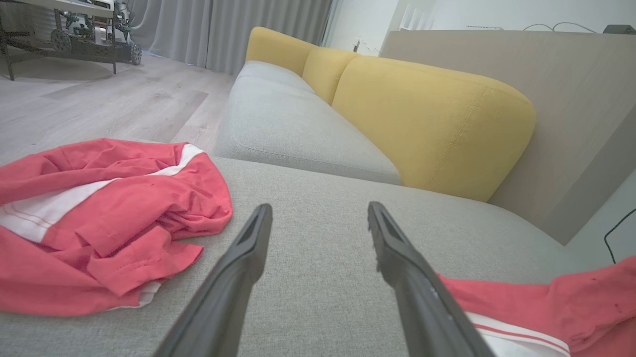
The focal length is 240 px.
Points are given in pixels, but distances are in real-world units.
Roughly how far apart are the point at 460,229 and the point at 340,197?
225mm

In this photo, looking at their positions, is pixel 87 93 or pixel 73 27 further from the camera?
pixel 73 27

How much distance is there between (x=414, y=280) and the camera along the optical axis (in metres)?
0.068

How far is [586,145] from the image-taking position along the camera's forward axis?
623 millimetres

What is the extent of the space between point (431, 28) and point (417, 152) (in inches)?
52.42

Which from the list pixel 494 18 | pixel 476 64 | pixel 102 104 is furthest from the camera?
pixel 102 104

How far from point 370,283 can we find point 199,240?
18.3 centimetres

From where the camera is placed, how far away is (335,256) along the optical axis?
27.8 cm

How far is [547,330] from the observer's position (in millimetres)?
240

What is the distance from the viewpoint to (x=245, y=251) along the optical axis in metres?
0.079

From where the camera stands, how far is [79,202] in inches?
8.08

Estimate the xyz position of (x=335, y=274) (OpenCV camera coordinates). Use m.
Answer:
(0.017, 0.090, 0.256)

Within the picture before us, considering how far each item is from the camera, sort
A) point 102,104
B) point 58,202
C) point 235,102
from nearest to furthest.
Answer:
point 58,202, point 235,102, point 102,104

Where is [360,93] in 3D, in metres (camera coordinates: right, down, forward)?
(0.216, -0.490, 1.238)

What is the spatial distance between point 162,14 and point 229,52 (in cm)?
83.7

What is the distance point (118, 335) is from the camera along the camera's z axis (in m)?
0.158

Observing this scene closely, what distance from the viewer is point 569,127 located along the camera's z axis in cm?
66.6

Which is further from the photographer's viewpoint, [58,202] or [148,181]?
[148,181]

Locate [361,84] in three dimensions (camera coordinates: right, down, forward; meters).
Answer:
(0.224, -0.546, 1.250)

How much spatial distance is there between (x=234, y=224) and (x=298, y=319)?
12.7cm

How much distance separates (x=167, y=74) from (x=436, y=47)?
7.861 feet

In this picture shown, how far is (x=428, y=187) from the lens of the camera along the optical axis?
0.760 metres

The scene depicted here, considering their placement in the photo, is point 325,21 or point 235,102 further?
point 325,21
